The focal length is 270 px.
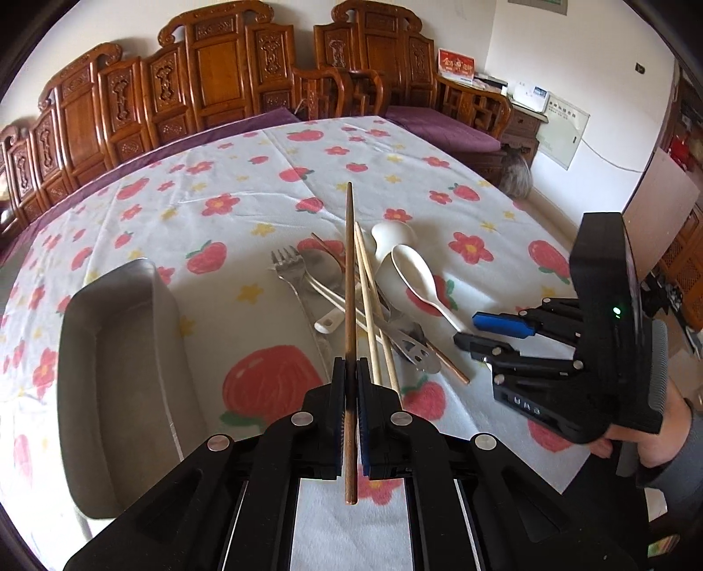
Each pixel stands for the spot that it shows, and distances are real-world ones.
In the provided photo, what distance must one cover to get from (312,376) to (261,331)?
2.33 inches

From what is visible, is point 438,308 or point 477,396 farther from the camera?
point 438,308

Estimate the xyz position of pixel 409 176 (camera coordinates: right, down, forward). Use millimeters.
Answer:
(93, -196, 396)

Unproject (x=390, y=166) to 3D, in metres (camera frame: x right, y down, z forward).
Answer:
(0.066, -0.222, 0.413)

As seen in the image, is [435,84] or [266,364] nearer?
[266,364]

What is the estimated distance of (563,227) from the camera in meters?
1.266

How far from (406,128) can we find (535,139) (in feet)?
3.605

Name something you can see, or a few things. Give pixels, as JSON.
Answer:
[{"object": "dark brown chopstick", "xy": [349, 262]}, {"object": "steel tray", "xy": [114, 352]}]

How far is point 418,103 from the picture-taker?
3.882 feet

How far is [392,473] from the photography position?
67 mm

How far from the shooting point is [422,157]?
45.6cm

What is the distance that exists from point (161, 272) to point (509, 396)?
343 millimetres

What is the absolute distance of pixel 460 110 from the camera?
3.485 feet

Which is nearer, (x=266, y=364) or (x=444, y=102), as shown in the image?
(x=266, y=364)

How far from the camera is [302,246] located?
0.281 m

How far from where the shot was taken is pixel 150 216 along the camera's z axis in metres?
0.313

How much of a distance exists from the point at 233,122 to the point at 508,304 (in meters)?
1.243

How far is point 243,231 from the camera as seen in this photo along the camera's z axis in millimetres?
292
